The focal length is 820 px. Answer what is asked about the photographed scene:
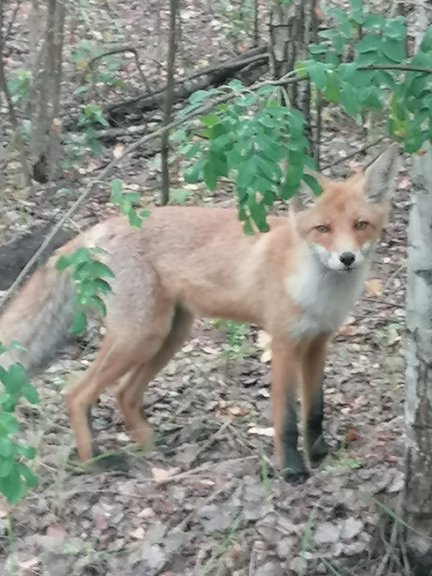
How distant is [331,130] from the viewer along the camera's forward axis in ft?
26.2

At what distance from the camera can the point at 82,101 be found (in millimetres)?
8578

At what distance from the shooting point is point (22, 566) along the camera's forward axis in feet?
11.4

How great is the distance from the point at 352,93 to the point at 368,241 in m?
1.70

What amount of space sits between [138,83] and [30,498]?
19.7ft

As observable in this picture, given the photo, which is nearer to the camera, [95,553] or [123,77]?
[95,553]

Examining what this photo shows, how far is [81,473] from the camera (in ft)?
14.1

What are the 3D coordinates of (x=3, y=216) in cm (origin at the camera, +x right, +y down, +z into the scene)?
(-179, -60, 687)

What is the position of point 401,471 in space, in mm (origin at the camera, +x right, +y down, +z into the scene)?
(822, 813, 3613)

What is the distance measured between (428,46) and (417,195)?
871mm

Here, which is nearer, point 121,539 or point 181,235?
point 121,539

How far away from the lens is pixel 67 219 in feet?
8.92

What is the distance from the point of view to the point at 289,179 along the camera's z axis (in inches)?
90.9

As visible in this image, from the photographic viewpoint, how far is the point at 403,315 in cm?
565

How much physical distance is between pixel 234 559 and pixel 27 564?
0.89 metres

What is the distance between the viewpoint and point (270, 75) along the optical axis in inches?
274

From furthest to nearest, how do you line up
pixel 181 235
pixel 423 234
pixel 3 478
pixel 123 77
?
pixel 123 77 > pixel 181 235 > pixel 423 234 > pixel 3 478

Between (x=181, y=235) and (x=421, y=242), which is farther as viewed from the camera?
(x=181, y=235)

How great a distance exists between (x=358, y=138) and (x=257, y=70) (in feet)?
4.10

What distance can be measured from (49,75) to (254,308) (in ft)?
12.7

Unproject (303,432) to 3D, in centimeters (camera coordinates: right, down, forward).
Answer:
(47, 78, 442)

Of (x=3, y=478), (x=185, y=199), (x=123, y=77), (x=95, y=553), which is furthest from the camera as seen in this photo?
(x=123, y=77)

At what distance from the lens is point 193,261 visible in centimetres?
440
